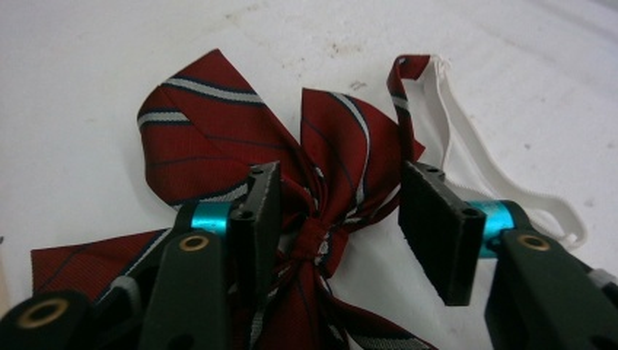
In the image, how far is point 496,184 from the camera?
0.131m

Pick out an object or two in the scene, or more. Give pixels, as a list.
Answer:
- red striped bow tie (217, 139)

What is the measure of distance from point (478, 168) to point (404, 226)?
0.064 meters

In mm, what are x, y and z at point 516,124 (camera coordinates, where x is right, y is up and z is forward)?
(100, 24, 151)

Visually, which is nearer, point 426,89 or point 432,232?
point 432,232

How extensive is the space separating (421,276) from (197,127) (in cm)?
9.8

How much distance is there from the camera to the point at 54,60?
0.575ft

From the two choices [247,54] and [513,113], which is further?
[247,54]

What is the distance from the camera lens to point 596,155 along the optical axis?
0.141 m

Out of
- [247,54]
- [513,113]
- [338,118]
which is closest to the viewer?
[338,118]

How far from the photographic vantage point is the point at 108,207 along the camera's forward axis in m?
0.125

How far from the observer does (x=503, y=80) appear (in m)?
0.169

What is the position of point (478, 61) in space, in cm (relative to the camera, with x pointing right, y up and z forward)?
(9.6, 6.3, 17.7)

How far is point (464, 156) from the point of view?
13.9 cm

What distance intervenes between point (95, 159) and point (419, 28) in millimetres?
191

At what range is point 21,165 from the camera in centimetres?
13.6

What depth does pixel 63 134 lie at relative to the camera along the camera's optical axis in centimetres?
14.6

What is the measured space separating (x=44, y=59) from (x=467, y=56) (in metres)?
0.238
